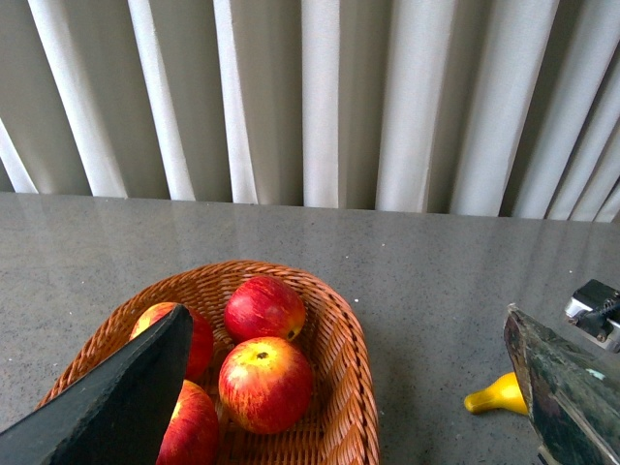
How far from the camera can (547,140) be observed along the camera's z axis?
0.600 metres

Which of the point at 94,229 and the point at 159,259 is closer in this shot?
the point at 159,259

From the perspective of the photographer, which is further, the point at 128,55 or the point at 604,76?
the point at 128,55

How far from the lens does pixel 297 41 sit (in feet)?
1.931

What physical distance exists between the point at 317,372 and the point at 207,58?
1.623 ft

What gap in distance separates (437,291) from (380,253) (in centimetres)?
10.7

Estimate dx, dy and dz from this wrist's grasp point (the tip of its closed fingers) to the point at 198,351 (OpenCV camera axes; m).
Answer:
(-0.102, 0.073, 0.219)

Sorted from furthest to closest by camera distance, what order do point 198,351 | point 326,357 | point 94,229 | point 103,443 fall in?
1. point 94,229
2. point 326,357
3. point 198,351
4. point 103,443

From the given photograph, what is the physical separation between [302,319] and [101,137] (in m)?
0.513

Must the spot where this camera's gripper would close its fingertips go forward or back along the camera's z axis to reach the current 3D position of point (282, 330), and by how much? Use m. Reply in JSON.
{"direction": "forward", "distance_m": 0.240}

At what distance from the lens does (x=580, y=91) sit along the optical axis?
0.543 meters

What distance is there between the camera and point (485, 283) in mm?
509

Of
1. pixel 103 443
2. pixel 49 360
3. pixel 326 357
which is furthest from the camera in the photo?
pixel 49 360

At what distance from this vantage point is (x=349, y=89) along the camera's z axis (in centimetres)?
59.1

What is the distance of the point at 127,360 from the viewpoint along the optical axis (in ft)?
0.249

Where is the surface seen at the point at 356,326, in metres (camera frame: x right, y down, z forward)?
(0.041, 0.076, 0.333)

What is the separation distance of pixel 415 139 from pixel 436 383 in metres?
0.380

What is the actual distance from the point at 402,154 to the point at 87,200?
0.589 metres

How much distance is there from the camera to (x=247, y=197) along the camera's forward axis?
69.4 cm

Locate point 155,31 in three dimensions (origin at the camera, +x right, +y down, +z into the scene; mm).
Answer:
(-214, -287, 531)

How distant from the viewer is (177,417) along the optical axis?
0.829ft

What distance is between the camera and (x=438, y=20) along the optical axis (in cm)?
50.9

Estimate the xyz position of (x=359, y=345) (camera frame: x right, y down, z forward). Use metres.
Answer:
(0.041, 0.087, 0.316)

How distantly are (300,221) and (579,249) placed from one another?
0.435 metres

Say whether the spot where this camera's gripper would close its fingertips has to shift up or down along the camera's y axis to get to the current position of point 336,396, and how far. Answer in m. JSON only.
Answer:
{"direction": "down", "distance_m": 0.105}

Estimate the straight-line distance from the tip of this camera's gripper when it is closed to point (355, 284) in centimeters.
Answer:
41.1

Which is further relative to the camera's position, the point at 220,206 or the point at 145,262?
the point at 220,206
